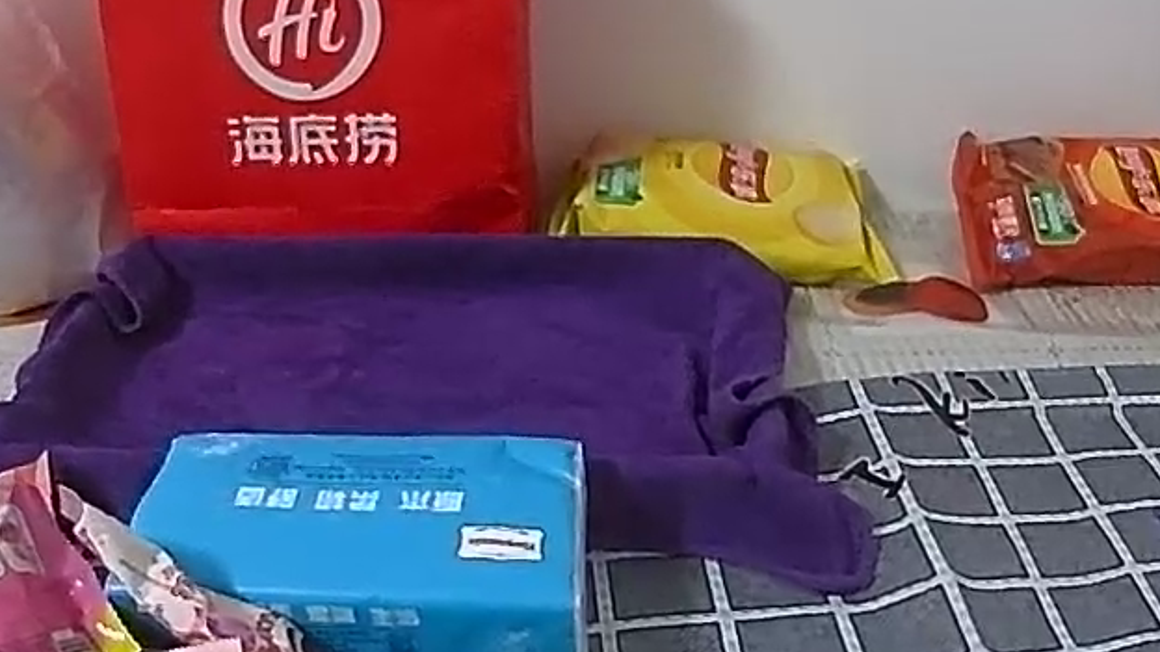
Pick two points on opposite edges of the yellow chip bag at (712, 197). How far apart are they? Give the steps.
Physical size: about 17.4 cm
Edges: (578, 168), (882, 234)
Apparent size = sqrt((882 - 578)^2 + (234 - 168)^2) = 311 px
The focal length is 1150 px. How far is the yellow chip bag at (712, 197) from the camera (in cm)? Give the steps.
Distance = focal length * physical size / apparent size = 1150 * 17.4 / 311 = 64.3 cm
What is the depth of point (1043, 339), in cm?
59.6
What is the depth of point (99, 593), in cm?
32.1
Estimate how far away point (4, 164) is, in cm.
52.4
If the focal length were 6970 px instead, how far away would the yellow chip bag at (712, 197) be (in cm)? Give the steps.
Distance = focal length * physical size / apparent size = 6970 * 17.4 / 311 = 390.0 cm
